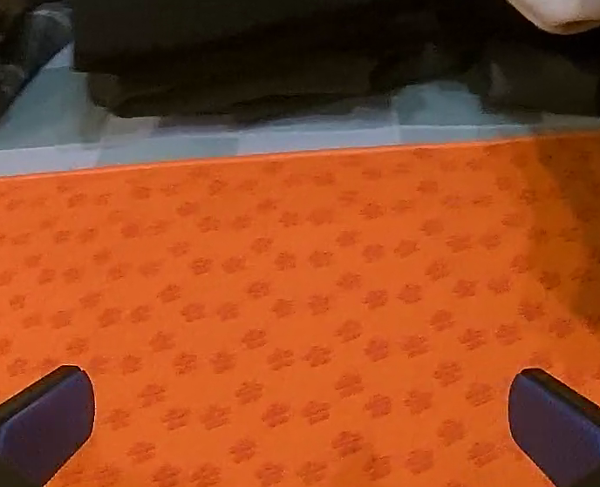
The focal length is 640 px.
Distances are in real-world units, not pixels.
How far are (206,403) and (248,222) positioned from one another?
0.11m

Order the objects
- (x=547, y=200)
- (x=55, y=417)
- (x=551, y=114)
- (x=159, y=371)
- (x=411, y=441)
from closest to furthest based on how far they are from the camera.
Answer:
(x=55, y=417), (x=411, y=441), (x=159, y=371), (x=547, y=200), (x=551, y=114)

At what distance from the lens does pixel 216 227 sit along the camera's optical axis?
357 millimetres

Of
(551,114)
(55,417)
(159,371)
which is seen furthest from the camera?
(551,114)

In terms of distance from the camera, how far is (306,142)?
0.40 meters

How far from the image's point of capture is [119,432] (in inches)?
11.13

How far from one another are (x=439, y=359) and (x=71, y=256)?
0.21m

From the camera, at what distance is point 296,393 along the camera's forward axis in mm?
289

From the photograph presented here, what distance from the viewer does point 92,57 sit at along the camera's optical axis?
34.6 cm

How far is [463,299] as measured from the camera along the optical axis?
12.31 inches

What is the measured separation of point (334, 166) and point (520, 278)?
5.01 inches

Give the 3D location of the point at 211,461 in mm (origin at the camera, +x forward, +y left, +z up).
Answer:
(271, 38, -95)

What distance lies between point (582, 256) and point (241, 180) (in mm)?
197

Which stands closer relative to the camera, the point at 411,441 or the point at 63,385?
the point at 63,385

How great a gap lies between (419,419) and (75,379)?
18.7 cm

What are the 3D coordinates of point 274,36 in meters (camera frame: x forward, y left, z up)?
(0.344, 0.014, 0.114)

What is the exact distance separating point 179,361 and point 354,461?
9.7 cm

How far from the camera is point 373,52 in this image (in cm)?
36.9

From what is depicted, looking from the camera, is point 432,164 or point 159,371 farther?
point 432,164

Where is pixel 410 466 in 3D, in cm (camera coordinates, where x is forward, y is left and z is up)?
(26.1, -4.6, -9.4)

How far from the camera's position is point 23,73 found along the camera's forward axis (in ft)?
1.50

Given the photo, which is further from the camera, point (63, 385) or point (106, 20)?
point (106, 20)

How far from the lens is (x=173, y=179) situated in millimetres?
385
